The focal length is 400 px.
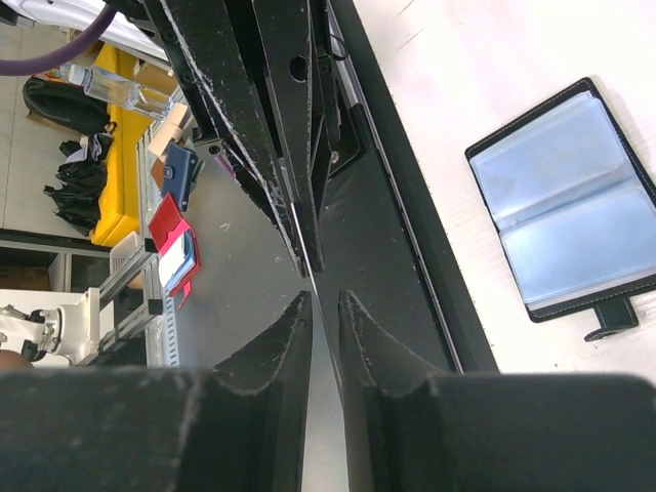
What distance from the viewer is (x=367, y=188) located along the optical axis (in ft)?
1.38

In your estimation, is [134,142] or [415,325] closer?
[415,325]

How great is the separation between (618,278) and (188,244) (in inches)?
22.53

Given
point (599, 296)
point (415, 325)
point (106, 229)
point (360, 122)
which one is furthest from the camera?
point (106, 229)

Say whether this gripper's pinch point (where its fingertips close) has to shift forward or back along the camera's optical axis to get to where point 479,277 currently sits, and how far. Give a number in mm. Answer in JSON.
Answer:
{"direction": "forward", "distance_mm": 182}

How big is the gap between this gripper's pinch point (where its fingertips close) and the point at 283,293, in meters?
0.35

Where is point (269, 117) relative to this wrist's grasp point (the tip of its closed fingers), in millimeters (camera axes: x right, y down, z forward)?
(-23, -71, 11)

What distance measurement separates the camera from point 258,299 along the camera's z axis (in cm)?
52.5

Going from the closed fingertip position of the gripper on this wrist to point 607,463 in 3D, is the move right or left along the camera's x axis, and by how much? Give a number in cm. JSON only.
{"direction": "right", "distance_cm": 2.2}

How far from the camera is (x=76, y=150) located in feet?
7.87

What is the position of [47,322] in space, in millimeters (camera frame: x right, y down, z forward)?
(-620, 156, 872)

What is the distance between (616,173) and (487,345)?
15.4cm

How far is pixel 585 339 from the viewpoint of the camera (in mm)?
274

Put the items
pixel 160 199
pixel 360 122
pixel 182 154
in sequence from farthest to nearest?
pixel 160 199
pixel 182 154
pixel 360 122

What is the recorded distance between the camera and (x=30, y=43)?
254.8cm

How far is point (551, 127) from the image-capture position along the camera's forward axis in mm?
299

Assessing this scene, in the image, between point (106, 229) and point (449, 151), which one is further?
point (106, 229)

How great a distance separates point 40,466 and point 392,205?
38.4cm

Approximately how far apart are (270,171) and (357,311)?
0.07 meters

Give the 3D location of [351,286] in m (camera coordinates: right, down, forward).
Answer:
(0.023, 0.037, 0.419)

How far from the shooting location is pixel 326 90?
191 millimetres

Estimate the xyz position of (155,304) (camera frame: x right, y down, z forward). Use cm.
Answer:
(-30.9, 9.5, 70.9)

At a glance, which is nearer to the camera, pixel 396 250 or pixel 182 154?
pixel 396 250

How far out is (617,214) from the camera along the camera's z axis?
26.3 cm

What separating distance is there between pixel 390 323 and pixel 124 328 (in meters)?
0.60

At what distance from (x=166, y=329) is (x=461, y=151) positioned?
56.8cm

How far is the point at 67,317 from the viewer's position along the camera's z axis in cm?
86.4
